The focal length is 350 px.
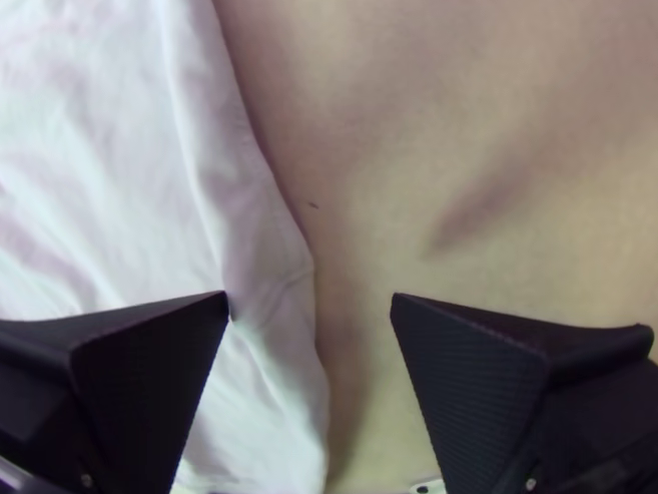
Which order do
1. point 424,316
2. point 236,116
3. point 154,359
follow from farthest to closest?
point 236,116 > point 424,316 > point 154,359

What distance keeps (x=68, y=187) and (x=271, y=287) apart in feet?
0.409

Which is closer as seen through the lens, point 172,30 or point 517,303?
point 172,30

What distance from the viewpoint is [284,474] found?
0.606 feet

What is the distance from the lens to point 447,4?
3.73 inches

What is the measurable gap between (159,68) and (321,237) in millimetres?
99

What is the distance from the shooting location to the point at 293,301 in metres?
0.134

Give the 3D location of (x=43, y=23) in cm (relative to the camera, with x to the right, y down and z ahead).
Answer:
(-16.5, -12.4, 11.3)

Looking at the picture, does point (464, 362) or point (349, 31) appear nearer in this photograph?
point (464, 362)

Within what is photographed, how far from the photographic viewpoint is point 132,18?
0.110m

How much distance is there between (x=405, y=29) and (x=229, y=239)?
9.9cm

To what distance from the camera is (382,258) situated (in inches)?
5.13

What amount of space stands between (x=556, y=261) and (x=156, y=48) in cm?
18.9

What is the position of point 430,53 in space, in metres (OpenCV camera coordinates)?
(0.036, -0.066, 0.103)

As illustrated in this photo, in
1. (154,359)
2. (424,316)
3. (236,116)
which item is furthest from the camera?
(236,116)

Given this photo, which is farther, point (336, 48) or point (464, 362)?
point (336, 48)

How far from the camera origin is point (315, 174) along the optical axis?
12.4 cm

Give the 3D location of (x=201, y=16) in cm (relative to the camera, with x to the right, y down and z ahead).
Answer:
(-4.8, -8.7, 10.3)

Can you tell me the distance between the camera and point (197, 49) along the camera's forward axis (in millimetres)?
106

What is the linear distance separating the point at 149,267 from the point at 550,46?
19.6 cm

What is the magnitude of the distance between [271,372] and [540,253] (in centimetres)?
12.1

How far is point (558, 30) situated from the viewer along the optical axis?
3.52 inches

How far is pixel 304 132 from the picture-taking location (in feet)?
0.390
